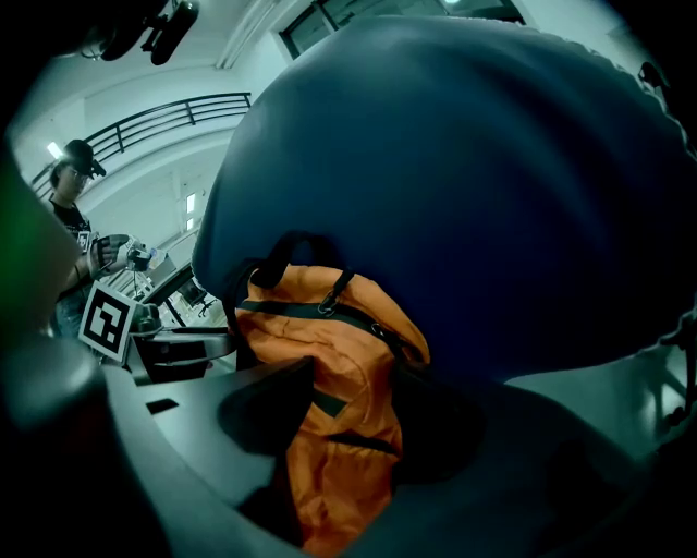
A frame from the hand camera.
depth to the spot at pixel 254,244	16.0 cm.
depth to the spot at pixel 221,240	18.7 cm.
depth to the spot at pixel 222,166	16.1 cm.
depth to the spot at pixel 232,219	16.8 cm.
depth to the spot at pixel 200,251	20.0 cm.
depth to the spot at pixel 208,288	22.2 cm.
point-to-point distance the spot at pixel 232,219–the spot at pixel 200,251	9.8 cm.
